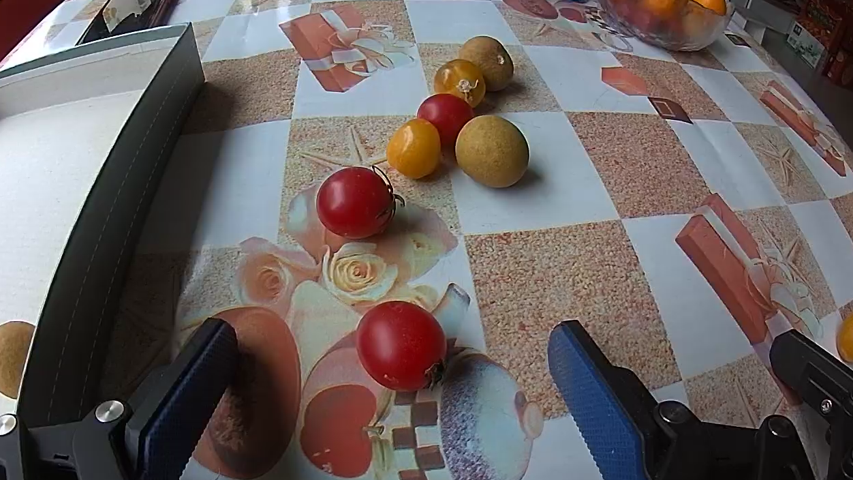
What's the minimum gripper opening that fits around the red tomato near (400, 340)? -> about 0.9 inches
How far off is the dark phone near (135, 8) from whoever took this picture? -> about 10.8 inches
